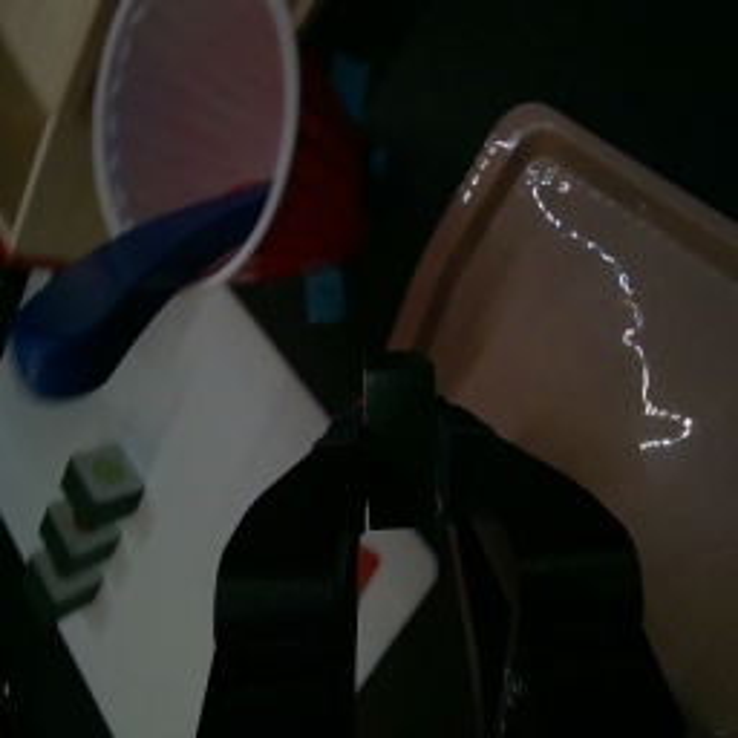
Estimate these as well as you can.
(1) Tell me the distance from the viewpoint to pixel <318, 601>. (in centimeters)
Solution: 7.0 centimeters
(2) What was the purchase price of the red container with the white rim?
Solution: The price of the container cannot be determined from the photo.
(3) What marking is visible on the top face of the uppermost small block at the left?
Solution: A green round spot
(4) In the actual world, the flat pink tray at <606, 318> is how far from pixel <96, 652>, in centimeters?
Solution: 40.3 centimeters
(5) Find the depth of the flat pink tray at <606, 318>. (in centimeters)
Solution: 19.2 centimeters
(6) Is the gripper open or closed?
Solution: Closed around a dark object
